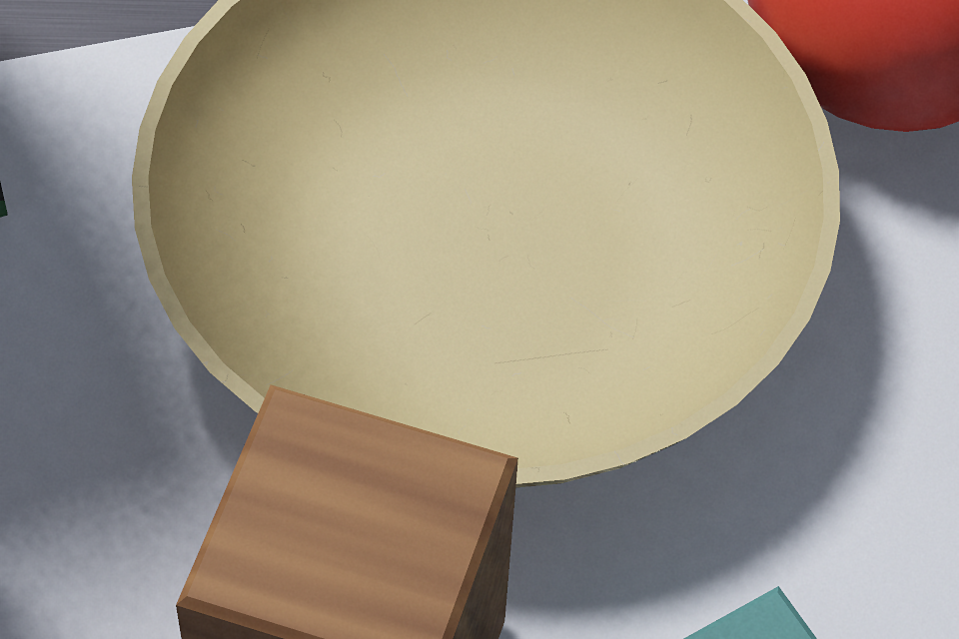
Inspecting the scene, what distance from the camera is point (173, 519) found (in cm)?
47.0

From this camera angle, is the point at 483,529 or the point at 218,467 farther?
the point at 218,467

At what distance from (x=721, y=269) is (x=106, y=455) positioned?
12.1 centimetres

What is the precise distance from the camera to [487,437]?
18.59 inches

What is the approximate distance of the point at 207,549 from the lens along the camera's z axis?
39.8 cm

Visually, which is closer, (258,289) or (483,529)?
(483,529)

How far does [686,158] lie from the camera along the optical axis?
0.506 meters

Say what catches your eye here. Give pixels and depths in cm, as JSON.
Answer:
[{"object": "bowl", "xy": [490, 214], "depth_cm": 50.3}]

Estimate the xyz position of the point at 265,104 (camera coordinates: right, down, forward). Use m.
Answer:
(-0.042, -0.042, 0.504)

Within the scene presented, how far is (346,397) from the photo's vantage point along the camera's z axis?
1.560 feet

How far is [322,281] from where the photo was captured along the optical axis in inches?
19.43

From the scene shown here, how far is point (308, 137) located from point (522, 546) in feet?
0.313

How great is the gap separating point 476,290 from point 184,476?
2.61 inches

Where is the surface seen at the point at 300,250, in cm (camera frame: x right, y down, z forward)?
(-3.4, -1.3, 49.7)

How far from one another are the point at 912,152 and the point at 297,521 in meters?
0.177

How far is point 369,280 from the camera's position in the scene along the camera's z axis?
1.621 ft

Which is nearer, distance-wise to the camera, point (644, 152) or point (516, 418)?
point (516, 418)

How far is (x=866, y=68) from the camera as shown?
1.593 ft
